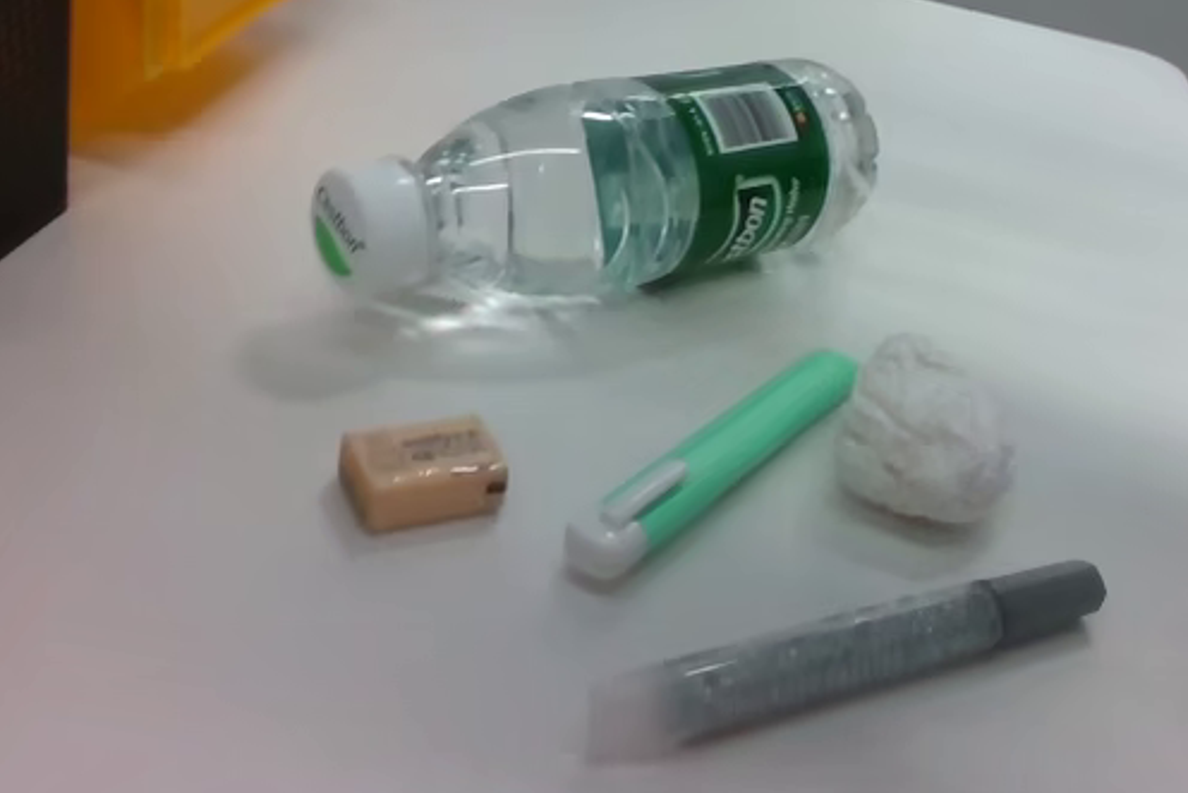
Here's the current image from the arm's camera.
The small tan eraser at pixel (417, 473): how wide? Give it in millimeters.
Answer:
approximately 22 millimeters
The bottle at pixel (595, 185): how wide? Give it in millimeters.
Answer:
approximately 58 millimeters
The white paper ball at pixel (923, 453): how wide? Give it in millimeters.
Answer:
approximately 41 millimeters
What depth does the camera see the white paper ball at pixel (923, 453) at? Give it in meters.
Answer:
approximately 0.349 meters
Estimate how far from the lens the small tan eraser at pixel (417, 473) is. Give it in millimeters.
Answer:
approximately 317 millimeters
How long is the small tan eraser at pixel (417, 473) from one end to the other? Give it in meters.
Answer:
approximately 0.035 meters
